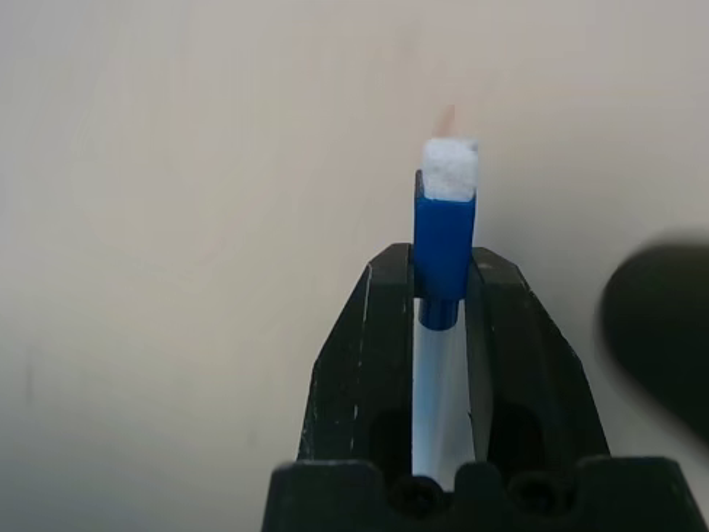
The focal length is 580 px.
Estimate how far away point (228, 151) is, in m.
0.191
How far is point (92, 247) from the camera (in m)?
0.190
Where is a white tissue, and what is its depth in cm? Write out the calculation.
Pixel: (451, 159)
Edge pixels: (449, 138), (449, 199)
Span in pixels = 199 - 138 = 61 px
Real span ≈ 1.2 cm
Distance from the camera = focal length × real span / span in pixels = 580 × 1.2 / 61 = 11.4 cm
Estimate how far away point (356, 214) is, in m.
0.195
